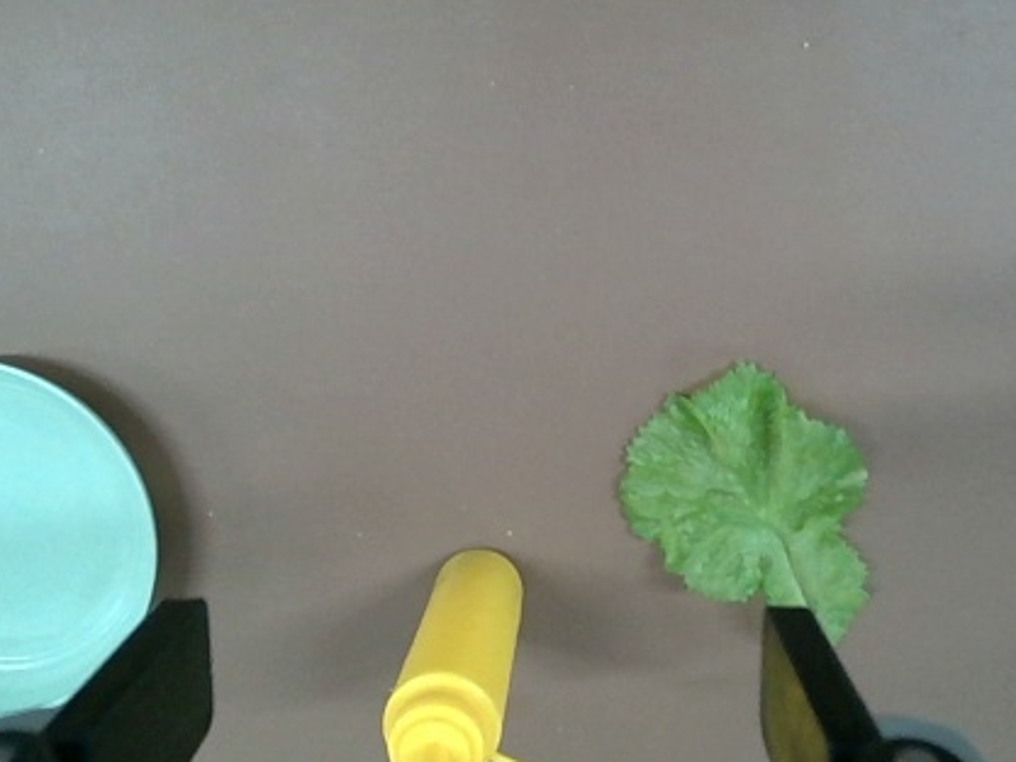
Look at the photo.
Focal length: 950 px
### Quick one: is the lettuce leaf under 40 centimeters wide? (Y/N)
Y.

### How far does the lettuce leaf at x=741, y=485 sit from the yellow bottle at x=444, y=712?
It comes to 19.8 centimeters.

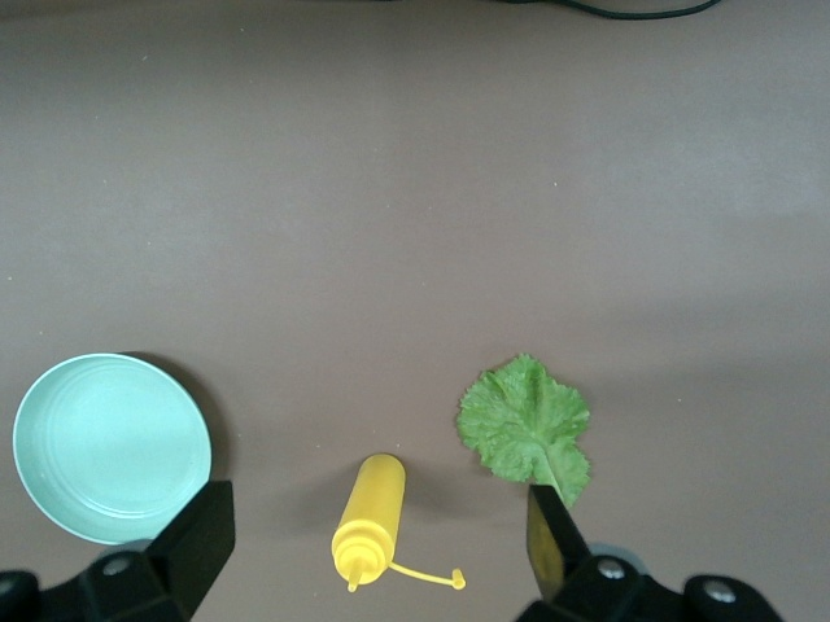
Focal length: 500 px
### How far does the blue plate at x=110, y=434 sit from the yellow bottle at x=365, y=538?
It comes to 31.7 centimeters.

